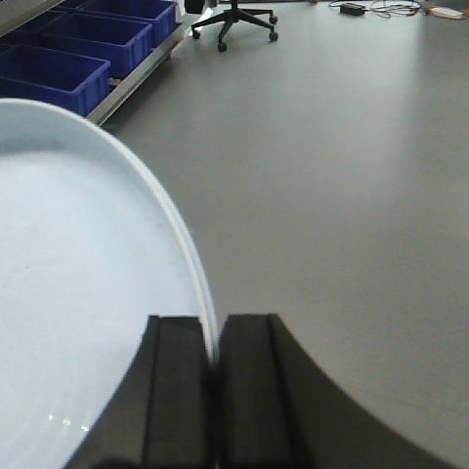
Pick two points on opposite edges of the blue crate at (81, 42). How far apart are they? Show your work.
Physical span ≈ 54.7 cm
Endpoints: (43, 36), (148, 53)
Span in the image = √((148 - 43)² + (53 - 36)²) = 106 px
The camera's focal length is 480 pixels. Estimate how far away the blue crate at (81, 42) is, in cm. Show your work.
Distance from the camera = focal length · physical span / span in the image = 480 · 54.7 / 106 = 247.7 cm
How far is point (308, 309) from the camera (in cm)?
137.7
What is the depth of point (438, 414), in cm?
108.9
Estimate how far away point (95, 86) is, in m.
2.220
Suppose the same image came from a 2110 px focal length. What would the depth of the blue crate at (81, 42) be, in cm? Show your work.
Distance from the camera = focal length · physical span / span in the image = 2110 · 54.7 / 106 = 1088.8 cm
